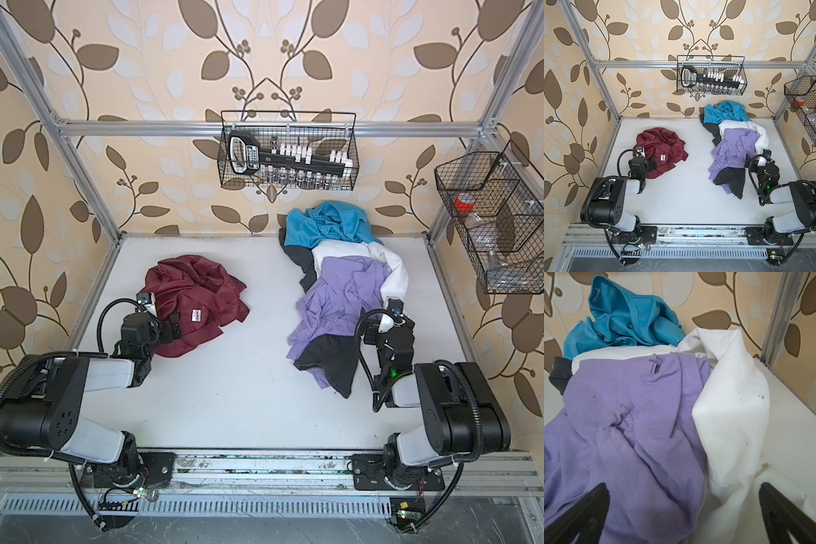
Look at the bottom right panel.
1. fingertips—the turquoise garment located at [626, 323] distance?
about 12.1 inches
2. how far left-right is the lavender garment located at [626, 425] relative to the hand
left 2.4 inches
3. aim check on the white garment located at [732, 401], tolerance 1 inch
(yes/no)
no
